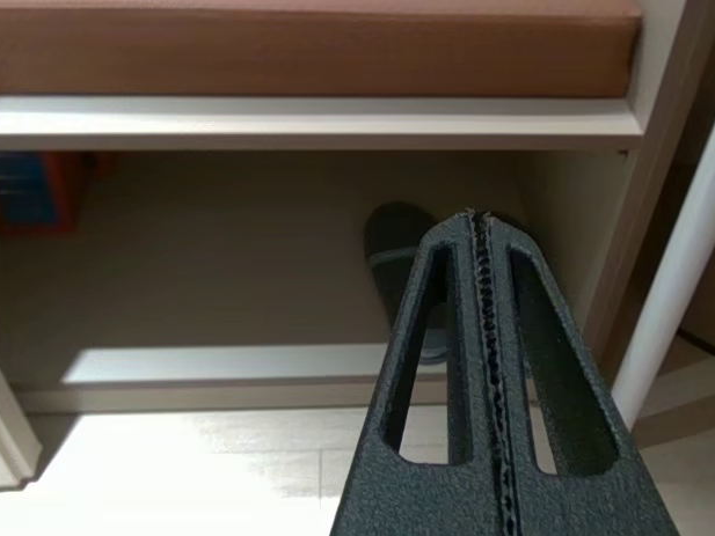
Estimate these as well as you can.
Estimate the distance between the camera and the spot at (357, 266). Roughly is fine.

104 cm

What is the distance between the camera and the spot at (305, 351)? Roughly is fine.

95 cm

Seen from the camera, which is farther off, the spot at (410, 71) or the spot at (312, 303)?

the spot at (312, 303)

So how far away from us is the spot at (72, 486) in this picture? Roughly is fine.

88 cm

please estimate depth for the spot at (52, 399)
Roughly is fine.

93 cm

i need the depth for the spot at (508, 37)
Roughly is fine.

66 cm

